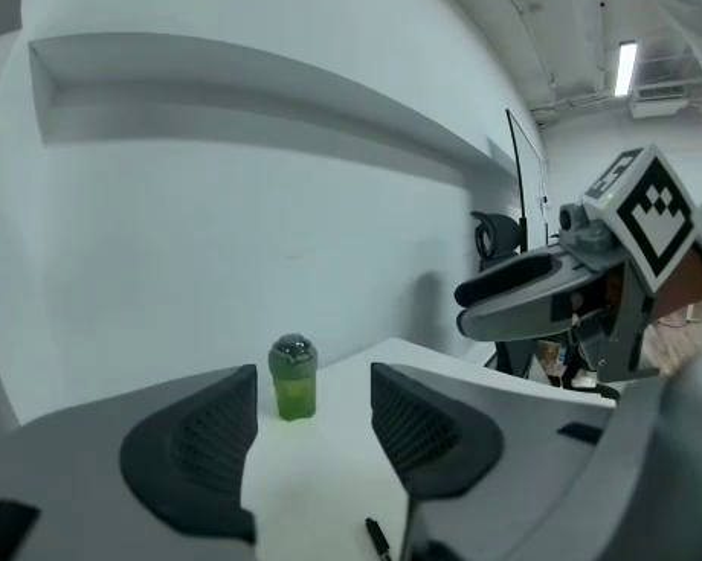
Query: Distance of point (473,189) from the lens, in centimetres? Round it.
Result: 128
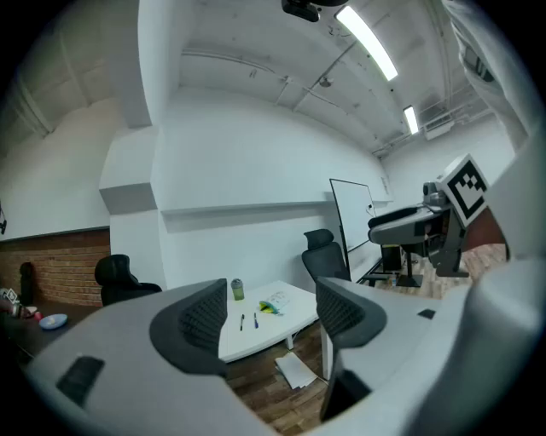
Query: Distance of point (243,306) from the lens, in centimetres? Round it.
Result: 72
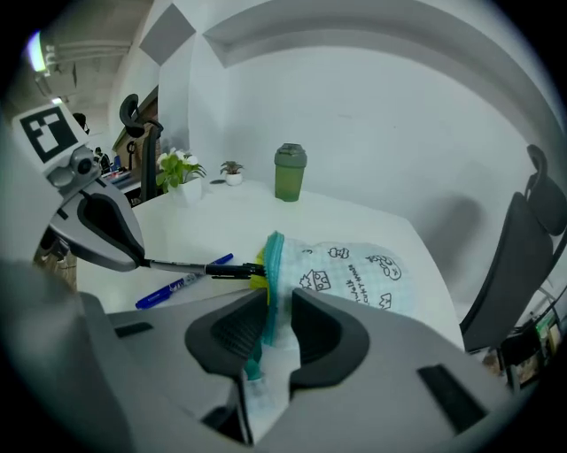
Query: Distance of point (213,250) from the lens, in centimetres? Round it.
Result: 20
